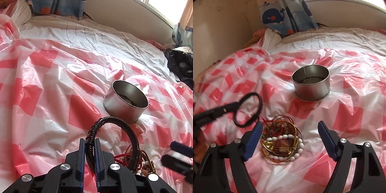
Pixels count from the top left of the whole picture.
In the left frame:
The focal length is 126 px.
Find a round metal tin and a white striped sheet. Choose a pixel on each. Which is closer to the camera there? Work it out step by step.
Round metal tin: pixel (126, 104), depth ≈ 23.7 cm
White striped sheet: pixel (88, 35), depth ≈ 62.0 cm
Compare the depths: 23.7 < 62.0
Closer to the camera: round metal tin
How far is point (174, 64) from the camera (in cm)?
70.7
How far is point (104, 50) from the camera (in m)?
0.545
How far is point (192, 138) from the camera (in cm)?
28.2
